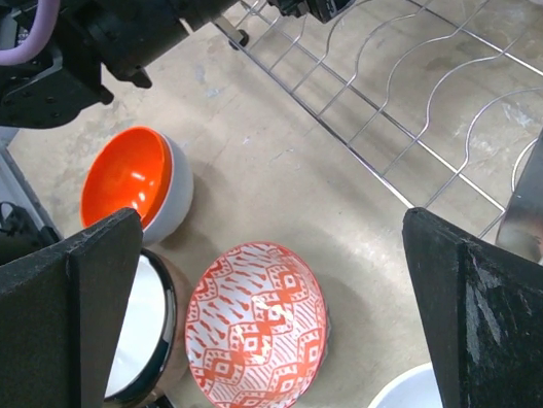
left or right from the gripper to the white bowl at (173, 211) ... left
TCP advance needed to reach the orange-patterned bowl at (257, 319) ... 48 mm
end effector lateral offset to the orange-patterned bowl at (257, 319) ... left 14 mm
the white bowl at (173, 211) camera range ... 398 mm
